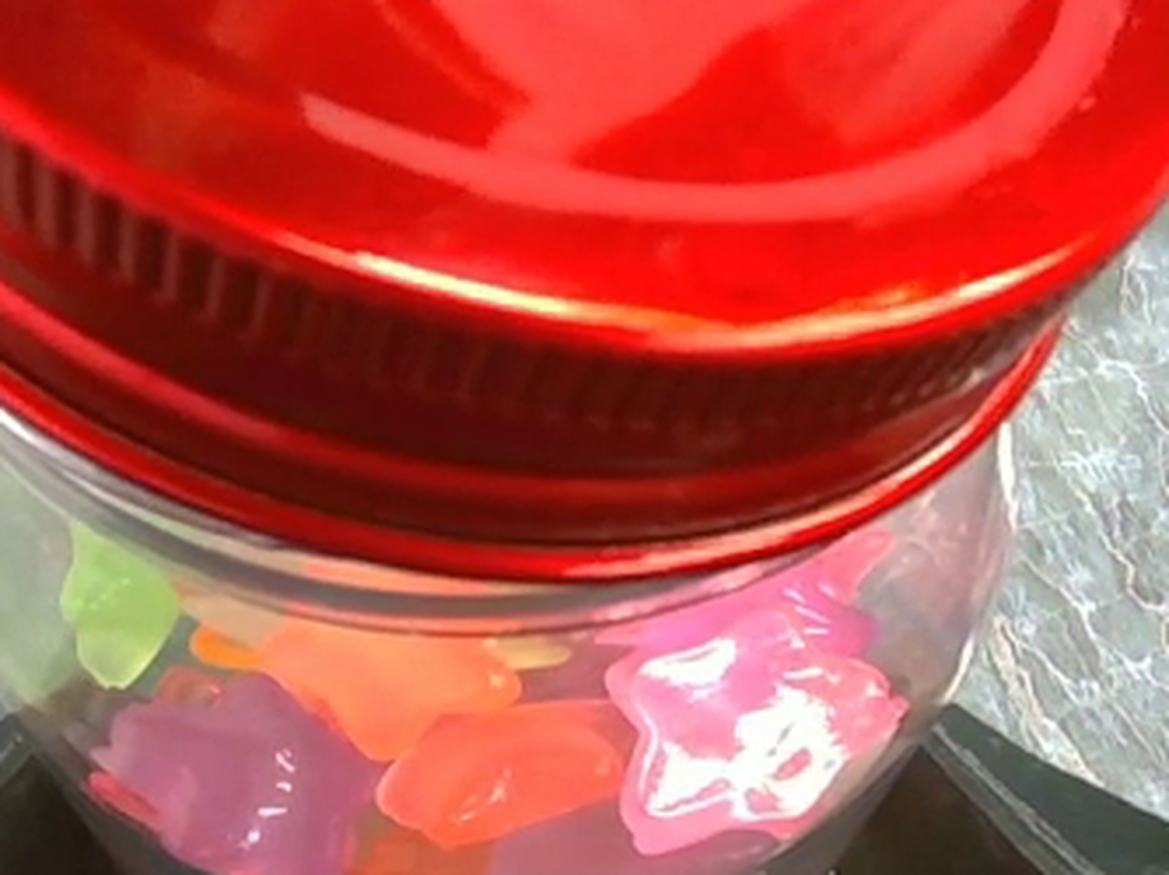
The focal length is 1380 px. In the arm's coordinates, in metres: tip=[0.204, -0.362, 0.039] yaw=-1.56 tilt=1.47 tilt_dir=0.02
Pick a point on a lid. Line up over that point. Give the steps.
Lid: at (572, 148)
Where the gripper would land: (499, 789)
Offset right in the picture ≈ 0.008 m
Offset up in the picture ≈ -0.032 m (as if seen from straight overhead; perspective puts the point's pixel above the landing spot)
Picture right, in the arm's axes = (cos(yaw), sin(yaw)) = (cos(-1.56), sin(-1.56)) = (0.011, -1.000)
Picture up, in the arm's axes = (-sin(yaw), cos(yaw)) = (1.000, 0.011)
Move = offset right × picture right + offset up × picture up = 0.008 × (0.011, -1.000) + (-0.032) × (1.000, 0.011) = (-0.032, -0.008) m
Target = tip + move = (0.204, -0.362) + (-0.032, -0.008) = (0.172, -0.370) m
Length of the move = √((-0.032)² + (-0.008)²) = 0.033 m
Lined up to begin with (within 0.02 m)? 0.033 ≥ 0.02, so no
